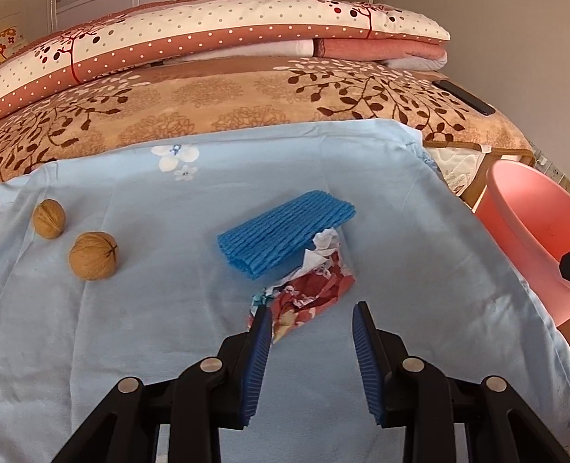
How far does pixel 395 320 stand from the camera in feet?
0.552

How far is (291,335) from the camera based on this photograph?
0.522ft

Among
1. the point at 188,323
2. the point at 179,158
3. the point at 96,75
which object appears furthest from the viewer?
the point at 96,75

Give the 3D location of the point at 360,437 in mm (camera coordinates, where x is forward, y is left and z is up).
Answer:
(116, -37, -108)

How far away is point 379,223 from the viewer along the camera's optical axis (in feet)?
0.756

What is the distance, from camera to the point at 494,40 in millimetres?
963

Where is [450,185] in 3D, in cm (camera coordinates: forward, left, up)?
(51.7, -34.1, 10.0)

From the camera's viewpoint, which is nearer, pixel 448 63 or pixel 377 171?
pixel 377 171

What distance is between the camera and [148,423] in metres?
0.060

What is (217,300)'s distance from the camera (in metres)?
0.172

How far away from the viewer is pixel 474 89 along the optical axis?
4.056 ft

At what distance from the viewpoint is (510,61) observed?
924 mm

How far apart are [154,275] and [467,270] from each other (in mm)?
241

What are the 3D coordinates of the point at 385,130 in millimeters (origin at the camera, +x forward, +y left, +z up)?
(325, -124, 128)

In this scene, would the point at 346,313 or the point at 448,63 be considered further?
the point at 448,63

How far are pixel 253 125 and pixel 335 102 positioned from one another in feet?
0.421

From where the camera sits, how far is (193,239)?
0.668 feet

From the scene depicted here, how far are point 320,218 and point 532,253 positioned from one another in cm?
19.4

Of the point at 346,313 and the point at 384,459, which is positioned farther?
the point at 346,313

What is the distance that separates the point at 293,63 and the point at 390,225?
0.393 meters

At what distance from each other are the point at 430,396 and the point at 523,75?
1634 millimetres

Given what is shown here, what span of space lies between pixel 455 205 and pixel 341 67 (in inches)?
15.55

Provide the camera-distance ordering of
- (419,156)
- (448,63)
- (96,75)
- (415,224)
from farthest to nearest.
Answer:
1. (448,63)
2. (96,75)
3. (419,156)
4. (415,224)
